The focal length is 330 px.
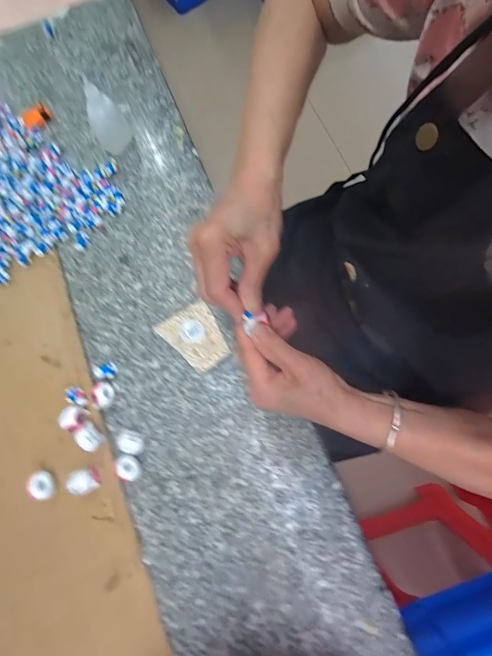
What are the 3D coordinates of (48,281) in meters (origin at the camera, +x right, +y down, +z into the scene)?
(-0.235, -0.055, 0.395)

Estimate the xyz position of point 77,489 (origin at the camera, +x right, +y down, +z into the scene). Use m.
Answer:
(-0.163, 0.156, 0.320)

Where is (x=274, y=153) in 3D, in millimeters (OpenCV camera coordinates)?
(23, -145, 276)

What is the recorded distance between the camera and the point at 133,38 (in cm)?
48.9

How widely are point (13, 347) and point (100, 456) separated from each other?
0.544 ft

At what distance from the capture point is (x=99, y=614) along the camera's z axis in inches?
12.13

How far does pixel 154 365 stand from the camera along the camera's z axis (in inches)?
14.58

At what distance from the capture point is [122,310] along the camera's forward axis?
388 mm

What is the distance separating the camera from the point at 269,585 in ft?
1.03

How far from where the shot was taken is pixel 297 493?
0.33m

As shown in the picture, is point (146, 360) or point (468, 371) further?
point (146, 360)

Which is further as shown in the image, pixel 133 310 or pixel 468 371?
pixel 133 310

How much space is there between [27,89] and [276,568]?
0.69 metres

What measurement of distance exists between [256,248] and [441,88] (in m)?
0.15

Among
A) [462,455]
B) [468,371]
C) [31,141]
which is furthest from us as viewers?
[31,141]

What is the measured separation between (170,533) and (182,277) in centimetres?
27.1

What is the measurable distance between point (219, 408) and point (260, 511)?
108 mm

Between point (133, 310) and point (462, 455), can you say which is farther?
point (133, 310)

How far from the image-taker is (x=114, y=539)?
0.33m

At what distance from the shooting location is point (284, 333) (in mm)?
309

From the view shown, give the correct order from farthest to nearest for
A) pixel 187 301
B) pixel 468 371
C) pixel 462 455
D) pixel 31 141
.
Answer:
pixel 31 141 > pixel 187 301 > pixel 462 455 > pixel 468 371

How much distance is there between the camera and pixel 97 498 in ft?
1.10

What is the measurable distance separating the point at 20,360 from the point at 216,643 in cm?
34.9
